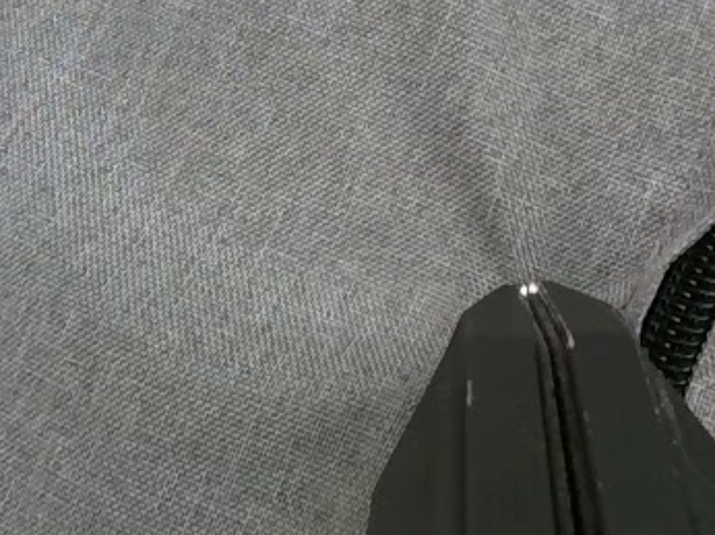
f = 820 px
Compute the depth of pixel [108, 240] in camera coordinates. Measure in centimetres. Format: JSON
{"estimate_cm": 10.6}
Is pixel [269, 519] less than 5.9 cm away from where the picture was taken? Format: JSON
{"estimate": false}
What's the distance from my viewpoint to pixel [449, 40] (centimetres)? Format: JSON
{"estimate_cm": 10.3}
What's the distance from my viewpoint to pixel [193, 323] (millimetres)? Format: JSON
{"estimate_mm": 101}
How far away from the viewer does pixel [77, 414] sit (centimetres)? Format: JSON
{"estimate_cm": 10.3}
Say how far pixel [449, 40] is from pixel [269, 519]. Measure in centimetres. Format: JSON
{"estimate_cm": 6.2}
